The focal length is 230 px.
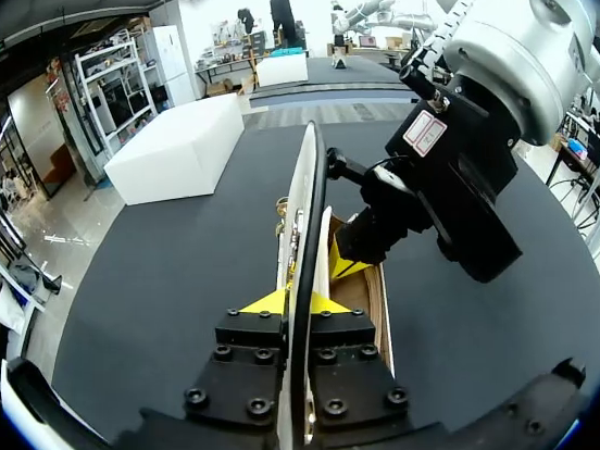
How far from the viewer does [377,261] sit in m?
0.200

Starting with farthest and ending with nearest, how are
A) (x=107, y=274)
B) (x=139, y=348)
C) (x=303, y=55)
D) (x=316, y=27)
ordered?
(x=316, y=27), (x=303, y=55), (x=107, y=274), (x=139, y=348)

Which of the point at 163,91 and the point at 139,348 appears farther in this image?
the point at 163,91

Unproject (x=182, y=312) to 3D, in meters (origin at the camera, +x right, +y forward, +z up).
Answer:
(-0.189, 0.319, -0.145)

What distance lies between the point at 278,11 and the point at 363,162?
4222mm

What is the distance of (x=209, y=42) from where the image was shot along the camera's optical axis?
356.6 centimetres

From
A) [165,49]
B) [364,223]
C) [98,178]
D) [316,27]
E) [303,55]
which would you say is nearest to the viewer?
[364,223]

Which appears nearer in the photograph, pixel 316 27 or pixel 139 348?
pixel 139 348

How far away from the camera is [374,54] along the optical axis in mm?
3633

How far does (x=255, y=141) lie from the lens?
0.696 metres

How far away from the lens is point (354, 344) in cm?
7.9

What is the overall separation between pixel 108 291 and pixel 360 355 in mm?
514

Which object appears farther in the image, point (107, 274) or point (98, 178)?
point (98, 178)

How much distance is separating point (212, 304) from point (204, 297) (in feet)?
0.070

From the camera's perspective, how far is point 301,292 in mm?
88

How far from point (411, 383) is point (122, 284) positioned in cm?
53.1

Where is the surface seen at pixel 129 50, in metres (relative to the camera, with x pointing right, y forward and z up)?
(-2.811, 2.137, 2.816)

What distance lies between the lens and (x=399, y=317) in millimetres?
285

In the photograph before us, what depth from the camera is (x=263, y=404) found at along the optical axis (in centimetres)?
5.1

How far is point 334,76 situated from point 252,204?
1.301 m

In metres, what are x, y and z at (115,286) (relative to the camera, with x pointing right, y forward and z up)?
(-0.382, 0.354, -0.137)

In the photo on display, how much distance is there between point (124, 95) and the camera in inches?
91.40

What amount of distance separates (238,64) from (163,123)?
190.06 inches
